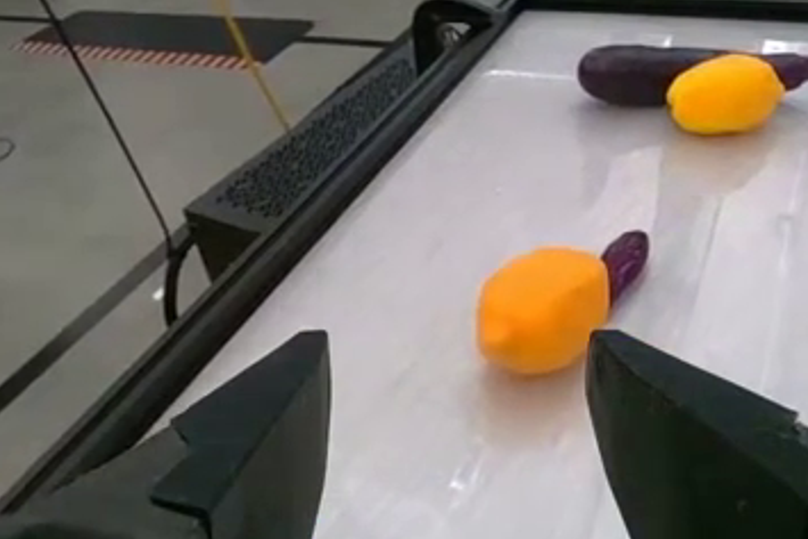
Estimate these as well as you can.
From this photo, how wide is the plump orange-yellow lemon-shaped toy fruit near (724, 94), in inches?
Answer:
2.7 in.
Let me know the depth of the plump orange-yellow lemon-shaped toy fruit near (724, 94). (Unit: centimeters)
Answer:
46.4 cm.
